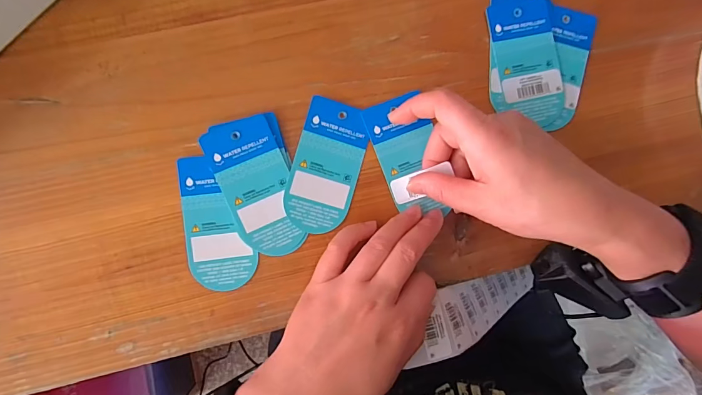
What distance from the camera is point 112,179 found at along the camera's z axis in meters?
0.253

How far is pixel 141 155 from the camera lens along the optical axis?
0.834 feet

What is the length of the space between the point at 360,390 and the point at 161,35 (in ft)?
0.867

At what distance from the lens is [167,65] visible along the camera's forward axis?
25.4 cm

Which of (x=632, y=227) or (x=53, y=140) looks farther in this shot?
(x=53, y=140)

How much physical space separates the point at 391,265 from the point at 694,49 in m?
0.296

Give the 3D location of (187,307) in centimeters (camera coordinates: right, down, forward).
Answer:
(-11.3, 7.6, 25.8)

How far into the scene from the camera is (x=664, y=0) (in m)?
0.287

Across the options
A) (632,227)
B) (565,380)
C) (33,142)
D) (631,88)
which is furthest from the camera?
(565,380)

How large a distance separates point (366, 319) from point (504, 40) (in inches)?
8.77

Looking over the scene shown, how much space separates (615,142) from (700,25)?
4.72 inches

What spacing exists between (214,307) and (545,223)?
8.65 inches

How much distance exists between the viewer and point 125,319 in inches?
10.04

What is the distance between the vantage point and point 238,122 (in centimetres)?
25.3

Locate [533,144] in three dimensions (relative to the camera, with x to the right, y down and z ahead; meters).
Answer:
(0.102, -0.030, 0.209)

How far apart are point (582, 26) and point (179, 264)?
13.38 inches

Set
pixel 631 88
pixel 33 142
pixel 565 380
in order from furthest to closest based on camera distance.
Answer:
pixel 565 380 > pixel 631 88 > pixel 33 142

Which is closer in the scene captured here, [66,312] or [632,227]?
[632,227]

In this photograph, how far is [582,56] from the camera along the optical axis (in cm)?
28.0

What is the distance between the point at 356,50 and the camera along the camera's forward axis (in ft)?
0.877

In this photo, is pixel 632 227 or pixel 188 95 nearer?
pixel 632 227

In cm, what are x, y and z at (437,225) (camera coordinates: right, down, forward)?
(6.0, 2.0, 26.1)

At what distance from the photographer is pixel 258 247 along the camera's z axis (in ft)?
0.849
